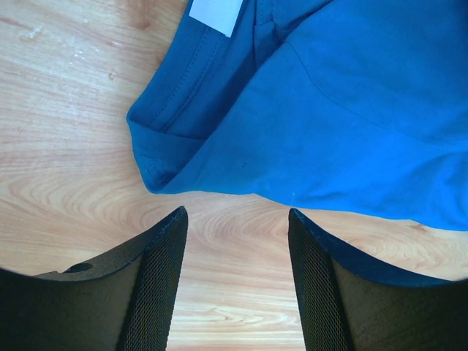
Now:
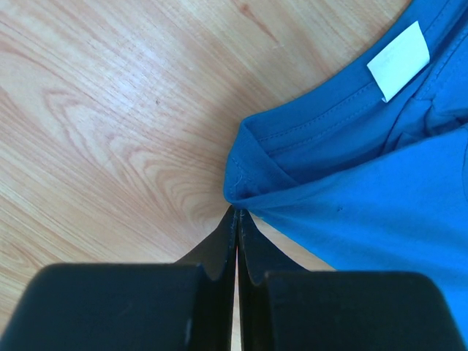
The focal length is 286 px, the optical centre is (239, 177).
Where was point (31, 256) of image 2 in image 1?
out of view
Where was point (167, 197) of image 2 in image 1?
[32, 203]
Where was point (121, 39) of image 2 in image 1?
out of view
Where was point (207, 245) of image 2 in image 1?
on the gripper
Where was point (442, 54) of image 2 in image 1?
out of view
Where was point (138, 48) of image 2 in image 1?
out of view
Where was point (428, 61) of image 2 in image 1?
out of view
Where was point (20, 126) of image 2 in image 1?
out of view
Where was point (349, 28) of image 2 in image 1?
out of view
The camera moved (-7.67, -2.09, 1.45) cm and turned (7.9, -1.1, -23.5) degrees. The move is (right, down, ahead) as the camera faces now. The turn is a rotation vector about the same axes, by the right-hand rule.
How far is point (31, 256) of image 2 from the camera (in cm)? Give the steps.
In image 1: out of view, so can't triangulate
Estimated depth ≈ 14.9 cm
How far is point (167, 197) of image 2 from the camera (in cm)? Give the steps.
In image 1: (32, 203)
Lens distortion: small
With the camera's turn undone = (32, 203) rotated by (-7.9, 1.1, 23.5) degrees = (39, 158)
Disparity in x = 39 - 167 = -128 px
Pixels from centre = 39 - 239 = -200 px
Depth = (focal length * move right - pixels from centre * move ahead) / disparity = (286 * (-7.67) - (-200) * 1.45) / (-128) = (-2193.62 - (-290)) / (-128) = -1903.62 / (-128) = 14.9 cm
